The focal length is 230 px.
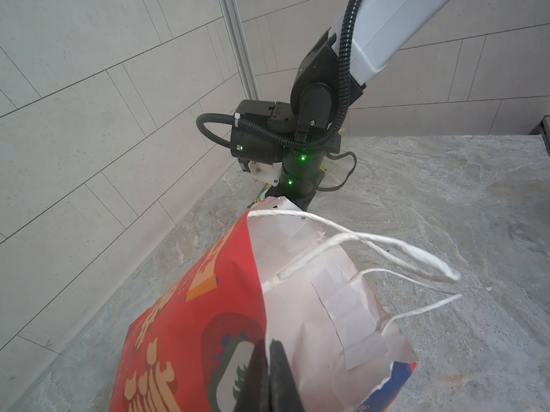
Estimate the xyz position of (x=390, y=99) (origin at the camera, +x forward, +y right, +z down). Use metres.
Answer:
(0.675, 0.322, -0.278)

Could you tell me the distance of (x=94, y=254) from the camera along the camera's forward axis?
45.6 centimetres

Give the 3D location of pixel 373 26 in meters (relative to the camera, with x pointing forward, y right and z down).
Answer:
(0.224, 0.090, -0.153)

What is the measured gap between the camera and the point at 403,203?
1.520ft

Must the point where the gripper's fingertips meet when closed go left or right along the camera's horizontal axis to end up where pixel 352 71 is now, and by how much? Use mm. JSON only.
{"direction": "right", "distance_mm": 83}

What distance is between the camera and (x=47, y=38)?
372 millimetres

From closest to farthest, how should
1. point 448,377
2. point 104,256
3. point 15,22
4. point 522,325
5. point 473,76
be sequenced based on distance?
point 448,377, point 522,325, point 15,22, point 104,256, point 473,76

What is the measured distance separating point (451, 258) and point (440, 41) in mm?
479

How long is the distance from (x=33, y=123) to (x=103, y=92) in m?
0.129

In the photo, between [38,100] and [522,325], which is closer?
[522,325]

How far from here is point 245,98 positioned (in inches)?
32.06

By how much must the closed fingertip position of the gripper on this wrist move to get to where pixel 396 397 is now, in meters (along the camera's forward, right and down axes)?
(0.167, 0.144, 0.149)

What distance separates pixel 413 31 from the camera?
0.225 metres

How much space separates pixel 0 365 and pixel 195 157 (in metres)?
0.536

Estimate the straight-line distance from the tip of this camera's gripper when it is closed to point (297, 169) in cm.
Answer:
24.2

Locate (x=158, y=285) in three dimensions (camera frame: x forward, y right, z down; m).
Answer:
(0.460, -0.244, 0.154)

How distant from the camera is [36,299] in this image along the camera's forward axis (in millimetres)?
383

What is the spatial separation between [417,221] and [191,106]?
0.591 m

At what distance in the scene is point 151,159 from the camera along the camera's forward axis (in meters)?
0.544

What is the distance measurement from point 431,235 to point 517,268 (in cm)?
10.5

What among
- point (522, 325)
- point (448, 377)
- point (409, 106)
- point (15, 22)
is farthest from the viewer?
point (409, 106)

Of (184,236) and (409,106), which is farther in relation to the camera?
(409,106)

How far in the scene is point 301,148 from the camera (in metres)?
0.284

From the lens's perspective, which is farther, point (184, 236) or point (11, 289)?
point (184, 236)

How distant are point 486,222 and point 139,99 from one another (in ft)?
2.304

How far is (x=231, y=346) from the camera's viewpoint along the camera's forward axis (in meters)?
0.087

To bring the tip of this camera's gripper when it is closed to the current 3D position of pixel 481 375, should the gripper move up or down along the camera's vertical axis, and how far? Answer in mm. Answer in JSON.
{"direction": "down", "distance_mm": 122}
